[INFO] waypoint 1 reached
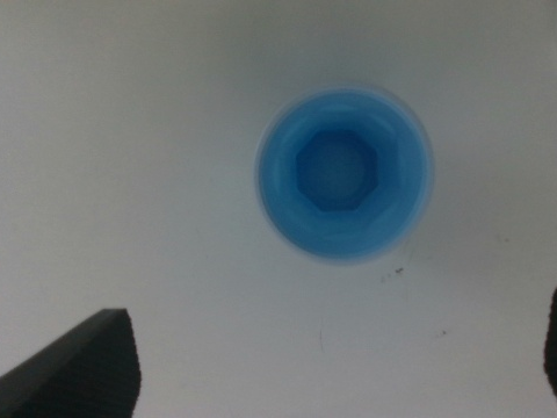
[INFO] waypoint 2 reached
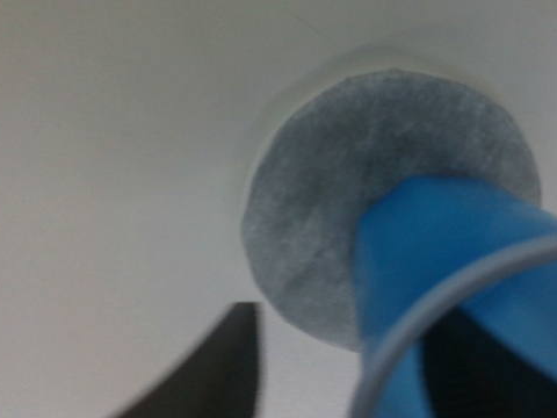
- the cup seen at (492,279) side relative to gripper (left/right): right
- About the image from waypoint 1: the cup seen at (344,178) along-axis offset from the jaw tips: 16.3 cm
